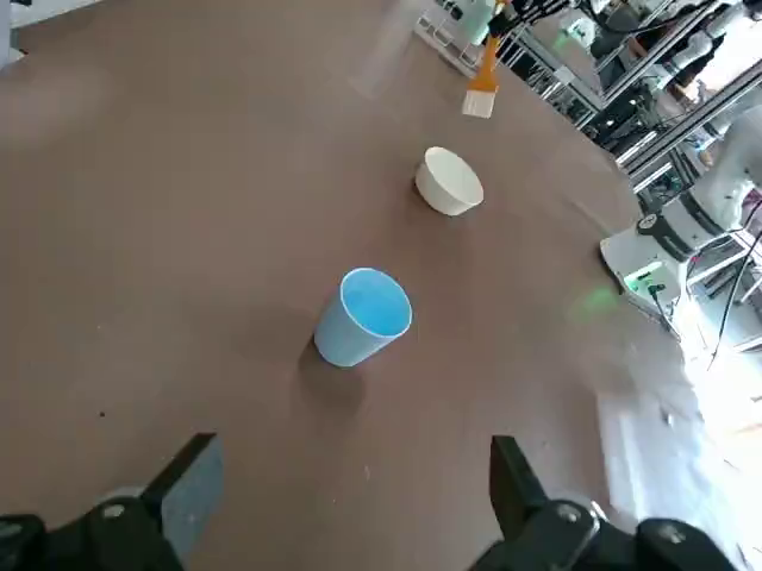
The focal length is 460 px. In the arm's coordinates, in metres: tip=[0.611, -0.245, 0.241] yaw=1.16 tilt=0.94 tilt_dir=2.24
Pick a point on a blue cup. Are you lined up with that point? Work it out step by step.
Blue cup: at (369, 314)
Going straight down, the gripper lands at: (187, 546)
Offset right in the image ~ 0.113 m
Offset up in the image ~ 0.214 m
Image right, in the arm's axes = (cos(yaw), sin(yaw)) = (cos(1.16), sin(1.16)) = (0.399, 0.917)
Image up, in the arm's axes = (-sin(yaw), cos(yaw)) = (-0.917, 0.399)
Move = offset right * image right + offset up * image up = 0.113 * (0.399, 0.917) + 0.214 * (-0.917, 0.399) = (-0.151, 0.189) m
Goal = tip + move = (0.611, -0.245) + (-0.151, 0.189) = (0.460, -0.056) m
Distance to move = sqrt((-0.151)**2 + 0.189**2) = 0.242 m
Lined up (within 0.02 m)? 0.242 >= 0.02, so no
